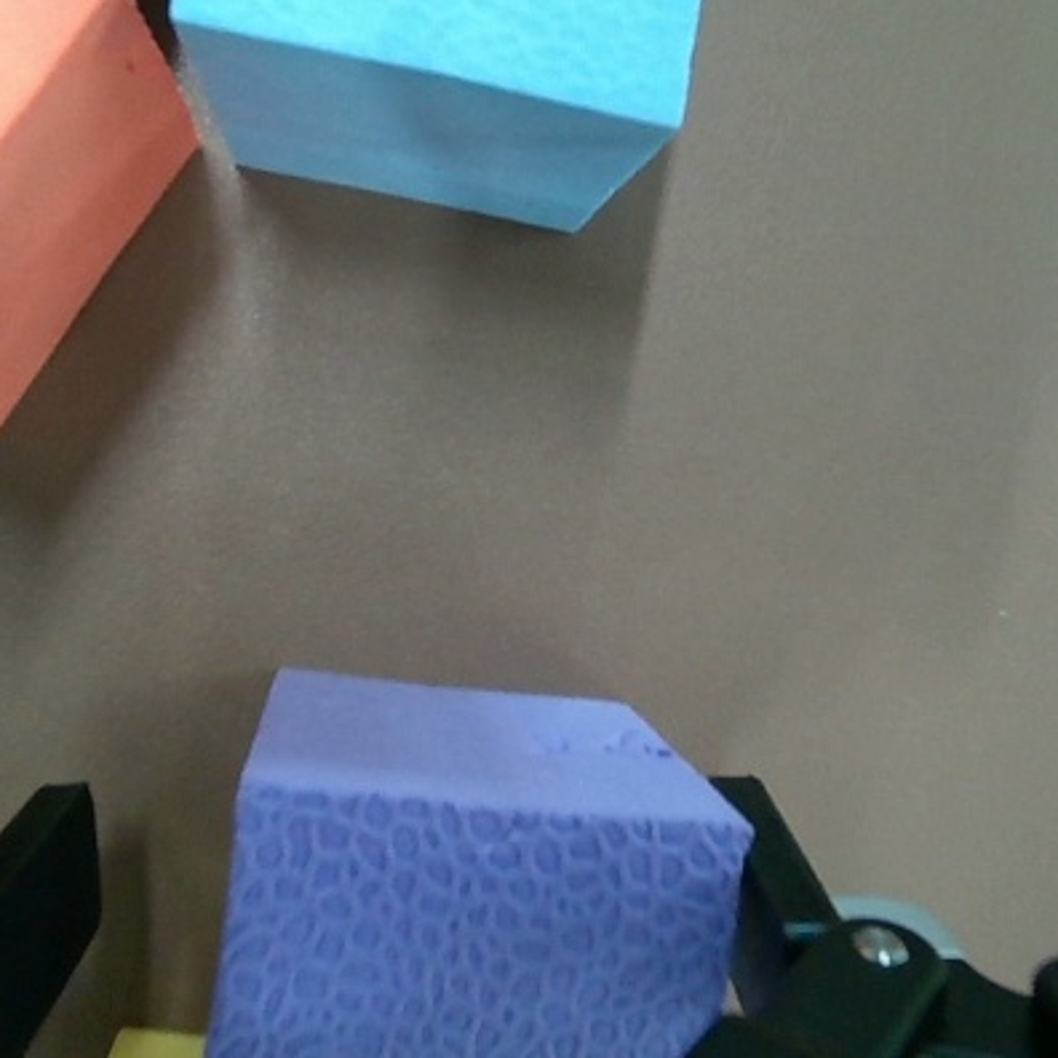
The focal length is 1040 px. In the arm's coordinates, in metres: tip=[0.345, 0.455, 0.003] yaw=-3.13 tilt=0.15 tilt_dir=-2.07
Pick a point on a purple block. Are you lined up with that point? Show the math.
Purple block: at (479, 872)
Where the gripper would land: (402, 797)
Offset right in the picture: about 0.008 m
Offset up in the picture: about 0.008 m (measured in the arm's xy plane; from this camera angle, the point appears below the landing spot)
Picture right, in the arm's axes = (cos(yaw), sin(yaw)) = (cos(-3.13), sin(-3.13)) = (-1.000, -0.012)
Picture up, in the arm's axes = (-sin(yaw), cos(yaw)) = (0.012, -1.000)
Move = offset right * picture right + offset up * picture up = 0.008 * (-1.000, -0.012) + 0.008 * (0.012, -1.000) = (-0.008, -0.008) m
New position = tip + move = (0.345, 0.455) + (-0.008, -0.008) = (0.337, 0.447) m
Distance to move = sqrt((-0.008)^2 + (-0.008)^2) = 0.011 m
Lined up (within 0.02 m)? 0.011 < 0.02, so yes
